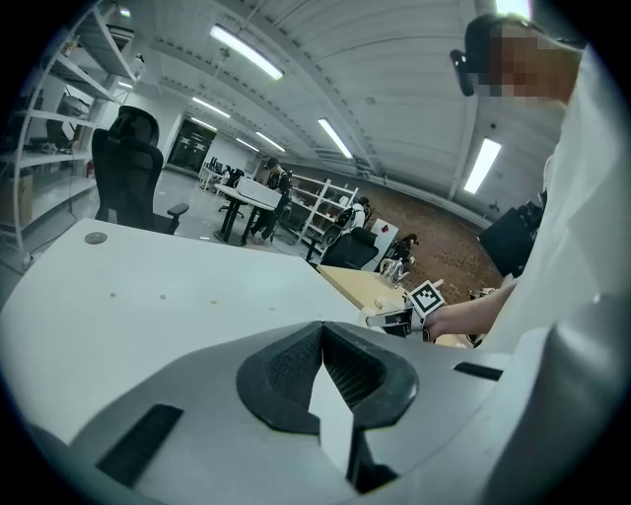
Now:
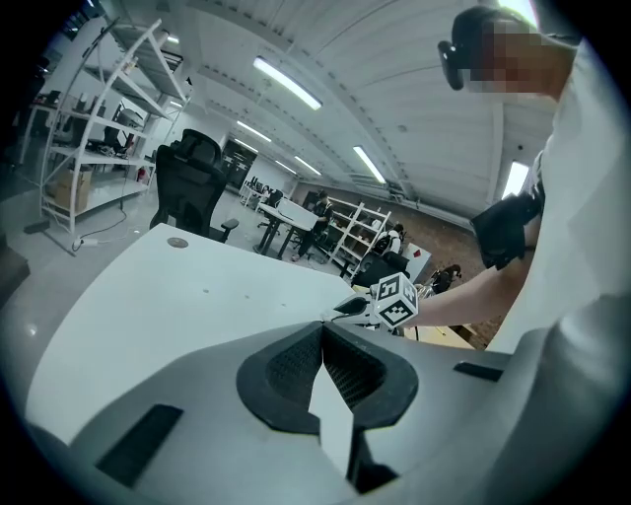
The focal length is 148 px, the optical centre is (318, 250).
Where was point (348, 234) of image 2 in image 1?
[316, 212]
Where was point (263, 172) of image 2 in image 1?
[223, 151]
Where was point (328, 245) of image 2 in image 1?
[295, 224]
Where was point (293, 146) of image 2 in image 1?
[254, 121]
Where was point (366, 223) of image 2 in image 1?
[333, 200]
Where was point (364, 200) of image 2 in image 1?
[331, 177]
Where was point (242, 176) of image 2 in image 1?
[200, 157]
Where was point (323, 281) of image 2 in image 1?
[279, 264]
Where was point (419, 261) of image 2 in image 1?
[387, 236]
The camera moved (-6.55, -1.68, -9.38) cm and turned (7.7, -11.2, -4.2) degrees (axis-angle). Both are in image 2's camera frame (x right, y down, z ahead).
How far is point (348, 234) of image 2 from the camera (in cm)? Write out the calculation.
In image 1: (316, 212)
Lens distortion: small
Without the rotation = (316, 212) rotated by (-7.7, 11.2, 4.2) degrees = (347, 233)
Parallax in x = 347 − 348 = -1 px, too small to triangulate
Depth by eye ≈ 420.0 cm
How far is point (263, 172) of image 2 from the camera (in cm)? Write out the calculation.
In image 1: (223, 151)
Lens distortion: too large to triangulate
Depth by eye ≈ 517.5 cm
